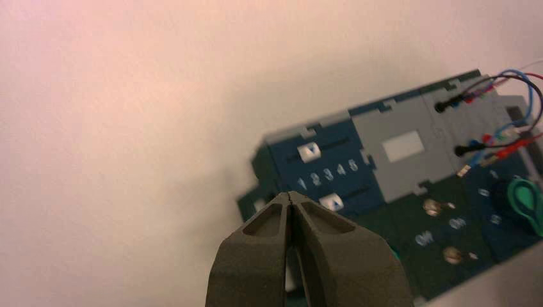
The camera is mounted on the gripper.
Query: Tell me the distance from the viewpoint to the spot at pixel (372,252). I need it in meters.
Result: 0.076 meters
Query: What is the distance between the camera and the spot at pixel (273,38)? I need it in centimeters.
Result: 40.3 centimeters
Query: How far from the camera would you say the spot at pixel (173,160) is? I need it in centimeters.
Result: 34.7 centimeters
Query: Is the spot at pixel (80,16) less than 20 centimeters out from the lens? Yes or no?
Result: no
